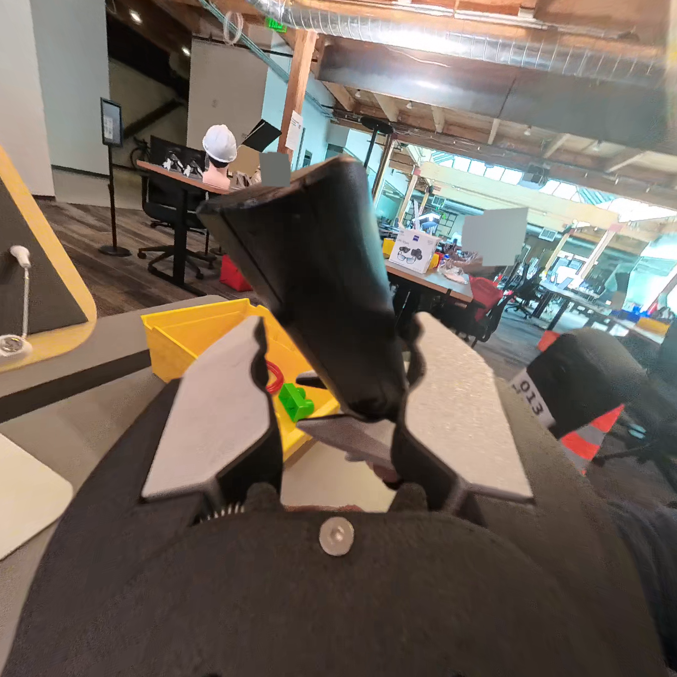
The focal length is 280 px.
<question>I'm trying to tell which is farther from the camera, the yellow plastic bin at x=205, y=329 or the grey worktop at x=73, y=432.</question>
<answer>the yellow plastic bin</answer>
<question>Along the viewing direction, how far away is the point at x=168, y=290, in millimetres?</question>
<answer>2337 millimetres</answer>
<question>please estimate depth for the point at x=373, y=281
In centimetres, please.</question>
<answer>8.8 centimetres</answer>
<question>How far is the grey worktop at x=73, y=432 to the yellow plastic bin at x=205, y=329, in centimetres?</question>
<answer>23.7 centimetres</answer>
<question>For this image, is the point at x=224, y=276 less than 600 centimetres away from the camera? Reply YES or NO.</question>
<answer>YES</answer>
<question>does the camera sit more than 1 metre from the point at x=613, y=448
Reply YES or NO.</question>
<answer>YES</answer>
